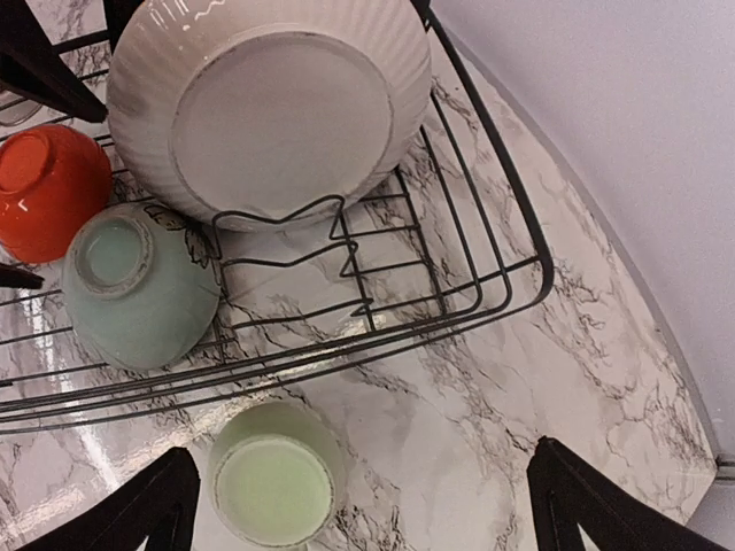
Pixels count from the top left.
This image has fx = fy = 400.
**If you guide a person sharing the camera's view toward the pale blue-green cup @ column 141, row 270 by clock directions, with 12 straight ahead, is it closer to 3 o'clock or 9 o'clock?**
9 o'clock

**Would turning the camera right reduce the error in centring the orange cup @ column 54, row 169?**
no

